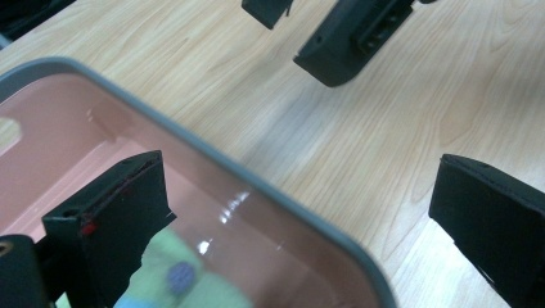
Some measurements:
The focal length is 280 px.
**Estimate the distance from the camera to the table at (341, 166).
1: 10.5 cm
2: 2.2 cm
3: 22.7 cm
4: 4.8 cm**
3

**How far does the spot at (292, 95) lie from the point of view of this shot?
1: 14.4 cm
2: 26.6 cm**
2

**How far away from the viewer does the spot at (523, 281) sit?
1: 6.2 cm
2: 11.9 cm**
1

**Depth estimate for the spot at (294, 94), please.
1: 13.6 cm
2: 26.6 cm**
2

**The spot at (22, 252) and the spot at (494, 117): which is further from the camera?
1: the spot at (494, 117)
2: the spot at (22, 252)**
1

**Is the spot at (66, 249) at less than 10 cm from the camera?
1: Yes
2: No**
1

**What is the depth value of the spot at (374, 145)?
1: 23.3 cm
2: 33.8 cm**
1

